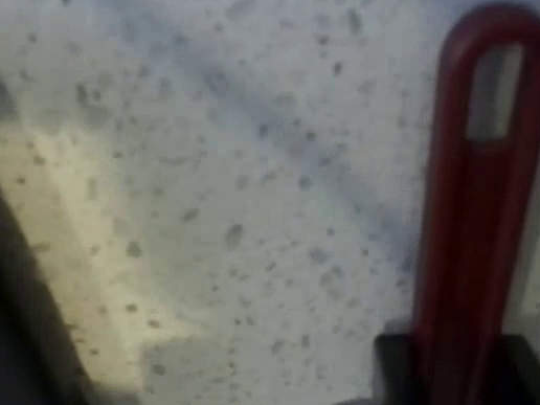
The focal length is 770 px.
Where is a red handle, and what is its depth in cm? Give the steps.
Pixel: (475, 237)
Endpoints: (423, 225), (520, 246)
Size in the image = sqrt((520 - 423)^2 + (246 - 225)^2) = 99 px
True size: about 2.0 cm
Depth = focal length * true size / size in the image = 770 * 2.0 / 99 = 15.6 cm
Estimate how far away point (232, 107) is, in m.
0.13
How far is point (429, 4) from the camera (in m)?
0.13
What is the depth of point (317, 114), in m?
0.14
